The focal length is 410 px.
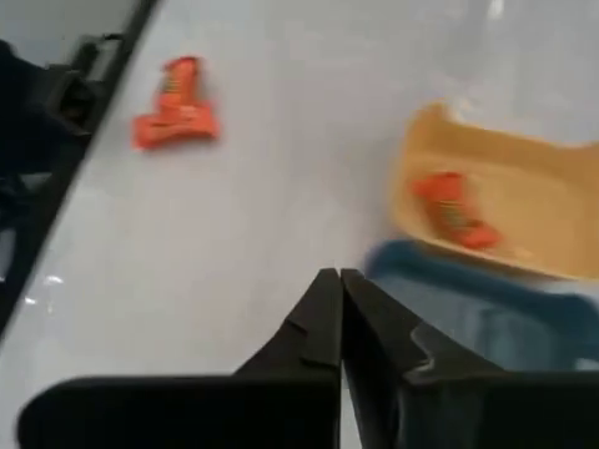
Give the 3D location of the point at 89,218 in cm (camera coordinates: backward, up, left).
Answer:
(-34.8, 0.5, 18.0)

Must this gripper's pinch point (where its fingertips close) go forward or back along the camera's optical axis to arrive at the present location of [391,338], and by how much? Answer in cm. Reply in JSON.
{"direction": "back", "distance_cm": 4.0}

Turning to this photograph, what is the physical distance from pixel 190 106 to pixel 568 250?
0.318 meters

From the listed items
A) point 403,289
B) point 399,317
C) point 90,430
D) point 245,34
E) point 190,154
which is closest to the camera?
point 90,430

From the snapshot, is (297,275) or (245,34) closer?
(297,275)

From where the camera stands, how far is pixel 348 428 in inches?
11.29

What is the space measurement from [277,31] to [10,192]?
283 millimetres

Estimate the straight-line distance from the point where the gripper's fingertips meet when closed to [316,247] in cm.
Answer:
21.6

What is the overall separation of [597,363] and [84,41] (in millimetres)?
458

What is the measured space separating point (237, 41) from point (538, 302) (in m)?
0.339

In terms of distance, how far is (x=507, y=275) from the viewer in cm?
27.2

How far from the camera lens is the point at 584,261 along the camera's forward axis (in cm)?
27.8

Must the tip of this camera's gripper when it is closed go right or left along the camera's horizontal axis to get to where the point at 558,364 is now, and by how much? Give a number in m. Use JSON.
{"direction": "right", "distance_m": 0.163}

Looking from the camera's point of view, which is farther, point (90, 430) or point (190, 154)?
point (190, 154)

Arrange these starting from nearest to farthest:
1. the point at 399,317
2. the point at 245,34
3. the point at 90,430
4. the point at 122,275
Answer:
the point at 90,430 < the point at 399,317 < the point at 122,275 < the point at 245,34

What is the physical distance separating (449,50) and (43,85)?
35.0 cm

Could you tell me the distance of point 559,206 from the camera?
0.311 meters

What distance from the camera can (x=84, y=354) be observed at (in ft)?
1.036

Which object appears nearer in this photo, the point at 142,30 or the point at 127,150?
the point at 127,150

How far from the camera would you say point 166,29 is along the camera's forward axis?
15.77 inches

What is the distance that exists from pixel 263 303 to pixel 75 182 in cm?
20.2

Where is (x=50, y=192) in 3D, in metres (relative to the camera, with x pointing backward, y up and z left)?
(-0.357, 0.028, 0.219)

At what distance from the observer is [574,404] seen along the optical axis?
0.035m

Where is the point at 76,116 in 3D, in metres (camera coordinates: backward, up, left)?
(-0.346, 0.092, 0.190)

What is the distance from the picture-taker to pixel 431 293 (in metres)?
0.303

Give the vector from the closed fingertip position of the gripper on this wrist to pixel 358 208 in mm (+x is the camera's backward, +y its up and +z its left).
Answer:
(-222, 31, -37)

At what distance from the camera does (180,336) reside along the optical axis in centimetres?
31.4
